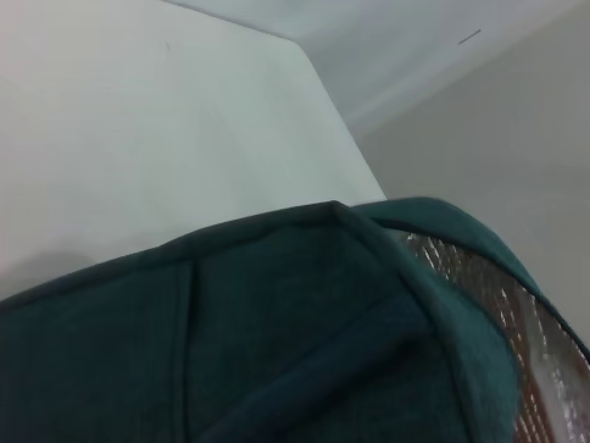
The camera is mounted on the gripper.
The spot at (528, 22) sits 1.27 m from the camera.
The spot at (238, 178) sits 0.58 m from the camera.
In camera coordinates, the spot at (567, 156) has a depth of 1.36 m.
